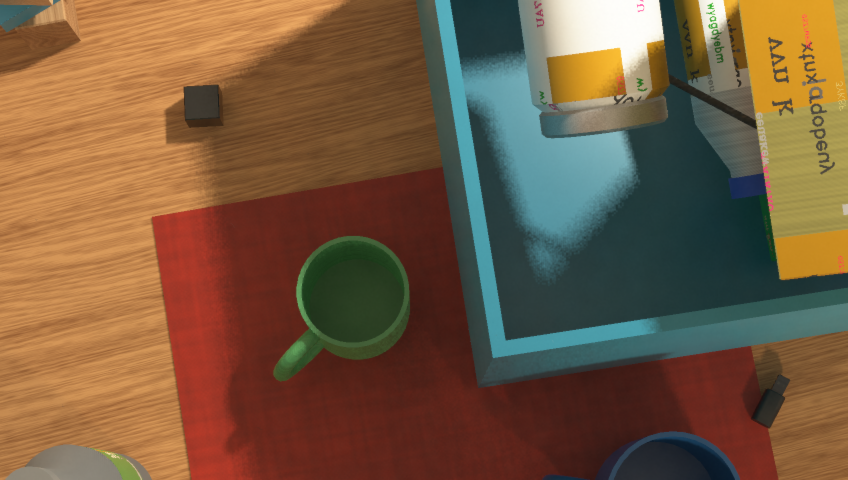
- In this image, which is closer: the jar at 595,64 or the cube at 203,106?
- The jar
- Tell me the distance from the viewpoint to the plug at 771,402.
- 1090 millimetres
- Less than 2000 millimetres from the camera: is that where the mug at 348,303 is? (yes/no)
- Yes
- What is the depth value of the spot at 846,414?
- 1101 millimetres
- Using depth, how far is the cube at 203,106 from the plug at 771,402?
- 423 millimetres
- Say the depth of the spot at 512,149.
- 1125 millimetres
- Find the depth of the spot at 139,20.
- 1143 millimetres
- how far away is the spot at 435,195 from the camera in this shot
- 1122 millimetres
